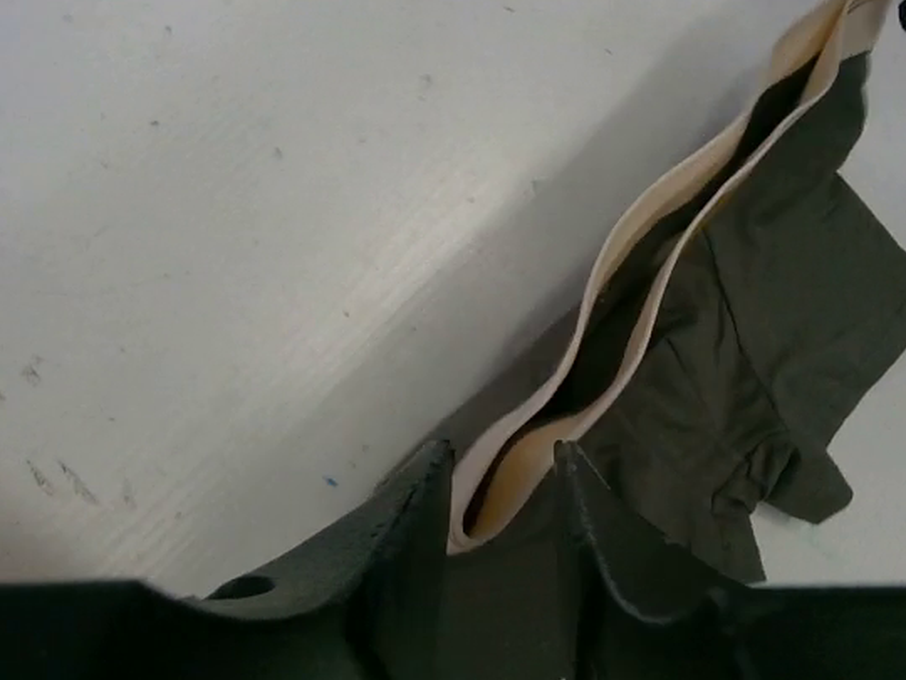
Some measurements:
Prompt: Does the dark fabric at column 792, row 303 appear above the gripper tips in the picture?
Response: yes

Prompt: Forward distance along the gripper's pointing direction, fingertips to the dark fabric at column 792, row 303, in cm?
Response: about 16.2 cm

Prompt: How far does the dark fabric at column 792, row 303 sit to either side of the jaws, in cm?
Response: right: 14.1 cm

